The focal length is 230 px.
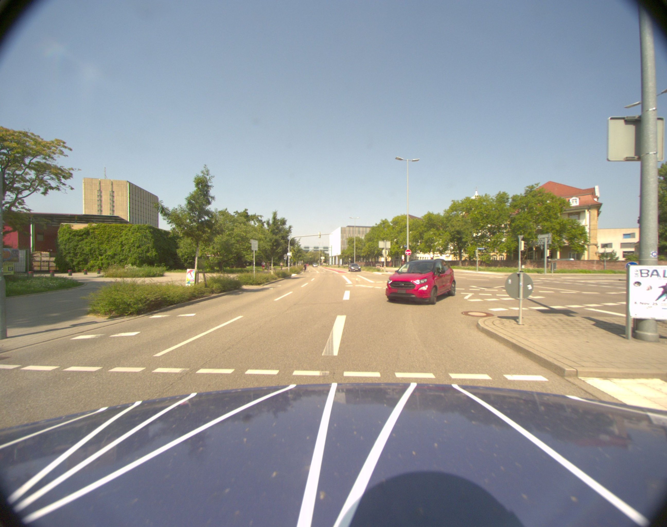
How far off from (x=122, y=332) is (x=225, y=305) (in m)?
3.85

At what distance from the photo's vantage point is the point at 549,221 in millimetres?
48103

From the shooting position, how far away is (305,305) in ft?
31.0

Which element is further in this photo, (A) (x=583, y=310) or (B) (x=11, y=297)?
(B) (x=11, y=297)

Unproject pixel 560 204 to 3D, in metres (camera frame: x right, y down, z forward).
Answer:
(47.74, -12.93, 49.59)

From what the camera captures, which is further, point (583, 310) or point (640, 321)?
point (583, 310)

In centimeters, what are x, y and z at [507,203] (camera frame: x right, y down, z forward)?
(4112, -1488, 5576)

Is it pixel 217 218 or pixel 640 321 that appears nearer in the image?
pixel 640 321

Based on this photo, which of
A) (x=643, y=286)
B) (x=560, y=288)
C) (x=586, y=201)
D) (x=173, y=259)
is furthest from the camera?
(x=586, y=201)

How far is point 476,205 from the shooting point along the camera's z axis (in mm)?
56576

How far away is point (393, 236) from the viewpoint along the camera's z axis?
7740cm

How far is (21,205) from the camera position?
95.1 ft

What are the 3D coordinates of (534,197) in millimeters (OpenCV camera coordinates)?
(42341, -14492, 49765)

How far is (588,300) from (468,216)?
178 feet

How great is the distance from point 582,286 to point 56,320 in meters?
23.5

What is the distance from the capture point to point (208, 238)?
35.3 feet

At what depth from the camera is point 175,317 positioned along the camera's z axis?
24.9ft

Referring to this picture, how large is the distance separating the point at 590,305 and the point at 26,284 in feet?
82.0

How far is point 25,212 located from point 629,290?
5284 cm

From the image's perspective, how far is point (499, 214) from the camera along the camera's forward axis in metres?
54.2

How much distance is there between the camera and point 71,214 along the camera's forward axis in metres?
43.5

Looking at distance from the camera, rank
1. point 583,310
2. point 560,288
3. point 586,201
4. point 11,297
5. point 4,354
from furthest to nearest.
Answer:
point 586,201, point 560,288, point 11,297, point 583,310, point 4,354

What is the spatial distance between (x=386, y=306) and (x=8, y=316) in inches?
476
